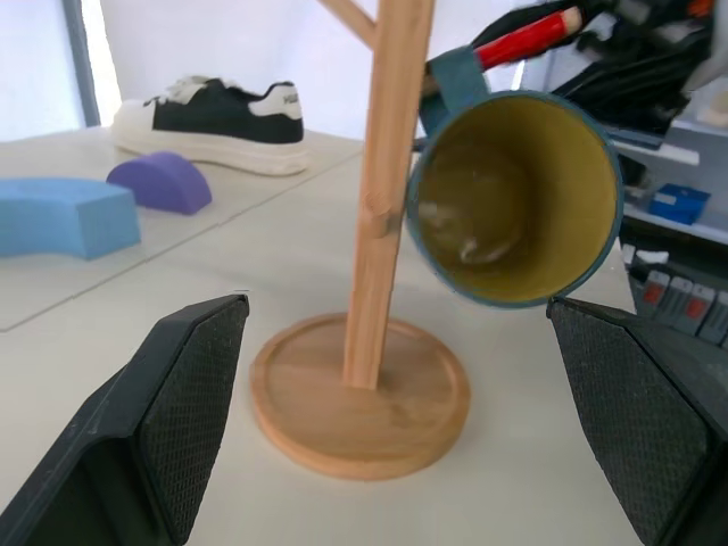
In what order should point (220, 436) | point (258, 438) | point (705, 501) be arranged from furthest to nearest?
point (258, 438) → point (220, 436) → point (705, 501)

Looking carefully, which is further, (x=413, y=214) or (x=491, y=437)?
(x=491, y=437)

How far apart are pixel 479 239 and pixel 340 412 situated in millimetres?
114

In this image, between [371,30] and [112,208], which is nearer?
[371,30]

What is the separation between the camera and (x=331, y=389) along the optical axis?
23.8 cm

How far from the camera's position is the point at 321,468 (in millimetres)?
201

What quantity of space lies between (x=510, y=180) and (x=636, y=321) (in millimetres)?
156

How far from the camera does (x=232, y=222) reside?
1.449 ft

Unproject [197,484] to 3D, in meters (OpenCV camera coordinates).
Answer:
(-0.027, 0.034, 0.073)

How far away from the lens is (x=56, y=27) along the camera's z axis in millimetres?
830

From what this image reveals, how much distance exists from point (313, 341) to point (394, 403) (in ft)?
0.21

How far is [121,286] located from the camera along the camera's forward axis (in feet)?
1.06

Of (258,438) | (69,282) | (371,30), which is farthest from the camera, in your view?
(69,282)

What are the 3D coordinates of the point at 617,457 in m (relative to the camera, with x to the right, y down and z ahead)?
(0.043, 0.032, 0.076)

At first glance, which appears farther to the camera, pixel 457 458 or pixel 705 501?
pixel 457 458

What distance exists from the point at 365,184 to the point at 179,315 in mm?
119

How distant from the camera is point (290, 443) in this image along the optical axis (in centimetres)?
20.6

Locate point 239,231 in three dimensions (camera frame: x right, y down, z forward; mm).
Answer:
(-118, -41, 425)

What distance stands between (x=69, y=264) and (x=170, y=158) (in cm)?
15.3

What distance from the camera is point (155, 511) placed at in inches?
2.45

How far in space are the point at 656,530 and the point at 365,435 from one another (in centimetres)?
15.9

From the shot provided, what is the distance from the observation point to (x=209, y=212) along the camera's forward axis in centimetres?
45.8

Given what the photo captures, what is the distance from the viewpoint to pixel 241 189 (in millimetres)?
526
